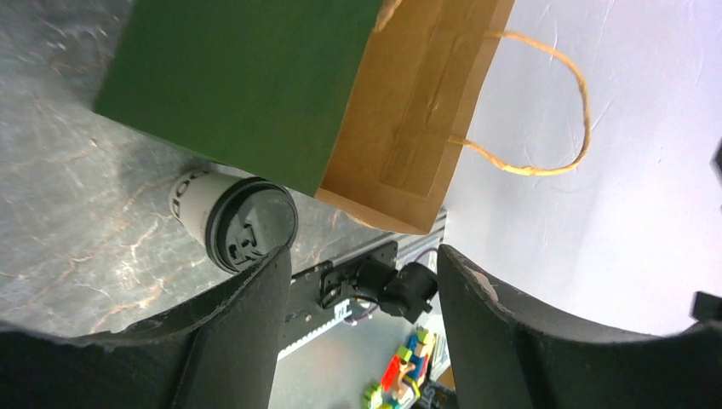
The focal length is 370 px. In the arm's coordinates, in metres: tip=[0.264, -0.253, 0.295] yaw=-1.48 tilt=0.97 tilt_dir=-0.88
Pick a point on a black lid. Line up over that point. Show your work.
Black lid: pixel (254, 215)
Spot straight below the gripper: (112, 148)
Error right in the picture ~ 0.059 m
Error up in the picture ~ -0.052 m
Picture right, in the arm's axes = (cos(yaw), sin(yaw)) = (cos(-1.48), sin(-1.48)) = (0.091, -0.996)
Picture up, in the arm's axes = (-sin(yaw), cos(yaw)) = (0.996, 0.091)
Move = error right * picture right + error up * picture up = 0.059 * (0.091, -0.996) + (-0.052) * (0.996, 0.091) = (-0.046, -0.063) m
Target = tip + move = (0.264, -0.253) + (-0.046, -0.063) = (0.218, -0.316) m
Distance to move = sqrt((-0.046)**2 + (-0.063)**2) = 0.078 m
Lined up before the move (within 0.02 m)? 0.078 >= 0.02, so no
